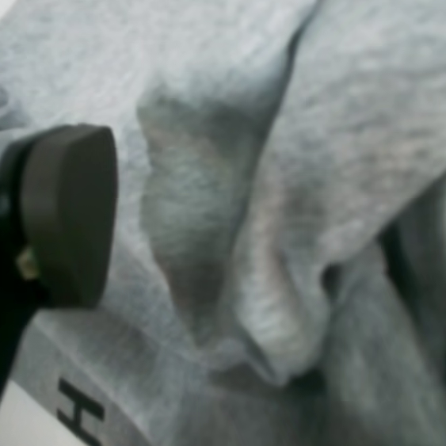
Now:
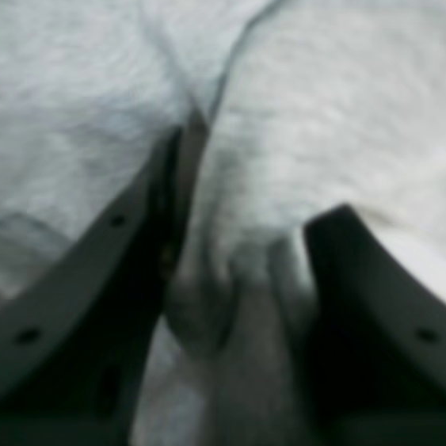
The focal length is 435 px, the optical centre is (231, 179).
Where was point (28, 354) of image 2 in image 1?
on the gripper
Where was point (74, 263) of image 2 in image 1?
on the gripper
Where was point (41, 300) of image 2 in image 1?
on the gripper
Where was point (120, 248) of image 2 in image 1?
on the gripper
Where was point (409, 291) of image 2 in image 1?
on the gripper
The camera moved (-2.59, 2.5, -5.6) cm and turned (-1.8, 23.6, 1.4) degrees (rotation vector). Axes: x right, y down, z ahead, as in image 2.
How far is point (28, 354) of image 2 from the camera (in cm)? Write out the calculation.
In image 1: it moves with the camera, so can't triangulate
Depth by eye ≈ 5.4 cm
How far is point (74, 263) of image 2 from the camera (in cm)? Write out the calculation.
In image 1: it moves with the camera, so can't triangulate
Depth by eye ≈ 7.3 cm
